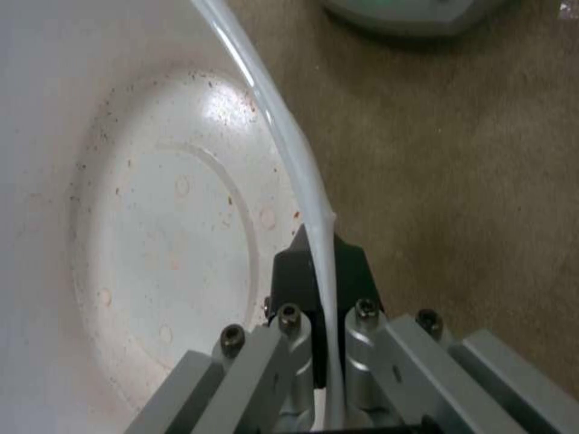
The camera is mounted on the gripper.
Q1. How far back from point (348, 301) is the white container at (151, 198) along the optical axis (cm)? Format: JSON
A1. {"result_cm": 10.1}

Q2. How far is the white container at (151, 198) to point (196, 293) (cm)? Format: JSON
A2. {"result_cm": 5.7}

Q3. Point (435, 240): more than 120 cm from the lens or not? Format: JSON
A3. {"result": false}

